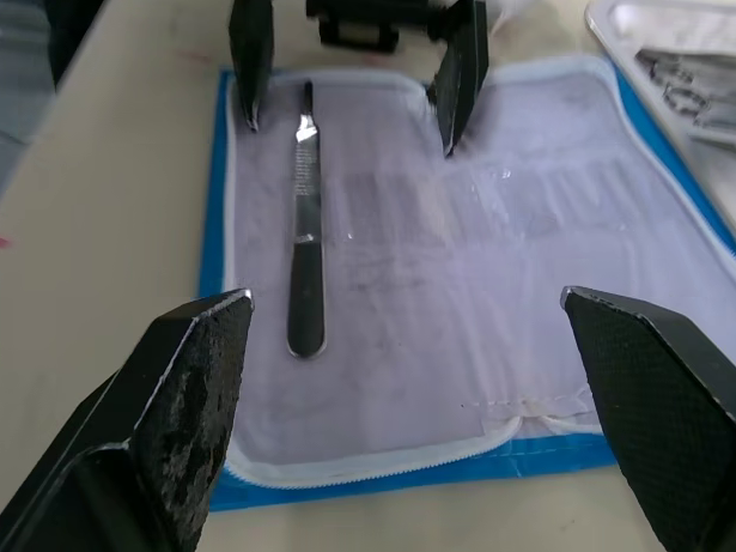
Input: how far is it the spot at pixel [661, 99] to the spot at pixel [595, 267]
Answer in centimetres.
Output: Approximately 14 cm.
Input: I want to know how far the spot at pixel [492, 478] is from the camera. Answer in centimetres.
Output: Approximately 12 cm.
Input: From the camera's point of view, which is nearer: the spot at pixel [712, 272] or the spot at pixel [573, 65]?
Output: The spot at pixel [712, 272].
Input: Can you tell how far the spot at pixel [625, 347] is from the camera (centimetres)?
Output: Approximately 8 cm.
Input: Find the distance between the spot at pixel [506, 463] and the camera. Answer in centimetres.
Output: Approximately 13 cm.
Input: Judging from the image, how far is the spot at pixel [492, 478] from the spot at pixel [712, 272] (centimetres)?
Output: Approximately 12 cm.
